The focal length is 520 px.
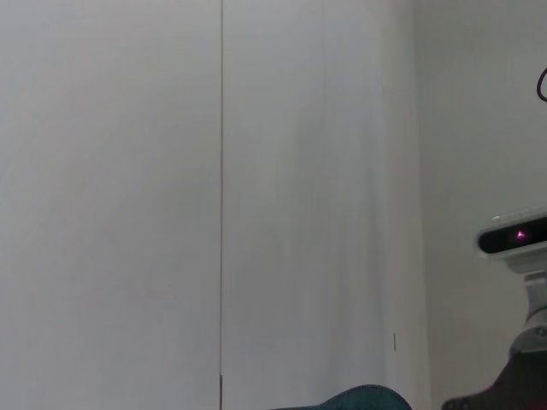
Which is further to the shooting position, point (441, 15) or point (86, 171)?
point (441, 15)

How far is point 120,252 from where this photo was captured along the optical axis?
52.0cm

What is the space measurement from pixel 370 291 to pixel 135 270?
736mm

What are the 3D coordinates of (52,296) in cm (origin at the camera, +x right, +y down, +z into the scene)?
(-18.4, 7.6, 44.9)

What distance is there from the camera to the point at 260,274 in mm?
753

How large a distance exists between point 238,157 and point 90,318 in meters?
0.324

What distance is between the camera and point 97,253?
1.622ft

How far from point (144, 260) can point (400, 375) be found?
3.167ft

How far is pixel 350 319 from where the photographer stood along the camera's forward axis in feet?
3.443

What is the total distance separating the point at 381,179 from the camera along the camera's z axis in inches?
51.89

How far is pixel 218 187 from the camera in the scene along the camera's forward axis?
26.68 inches

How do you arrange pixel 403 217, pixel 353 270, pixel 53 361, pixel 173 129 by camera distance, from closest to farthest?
1. pixel 53 361
2. pixel 173 129
3. pixel 353 270
4. pixel 403 217

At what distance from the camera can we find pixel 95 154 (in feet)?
1.646

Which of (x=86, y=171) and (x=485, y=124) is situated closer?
(x=86, y=171)

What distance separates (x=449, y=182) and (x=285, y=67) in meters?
0.960

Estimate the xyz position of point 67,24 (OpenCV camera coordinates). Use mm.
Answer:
(-185, -170, 485)

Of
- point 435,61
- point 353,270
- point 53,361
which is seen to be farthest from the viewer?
point 435,61

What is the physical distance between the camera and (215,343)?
648 millimetres

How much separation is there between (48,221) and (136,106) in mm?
168

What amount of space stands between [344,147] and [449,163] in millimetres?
705

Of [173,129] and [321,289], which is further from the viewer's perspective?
[321,289]

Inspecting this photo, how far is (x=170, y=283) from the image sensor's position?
0.582 meters

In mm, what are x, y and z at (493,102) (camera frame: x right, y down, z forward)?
(697, -327, 1625)
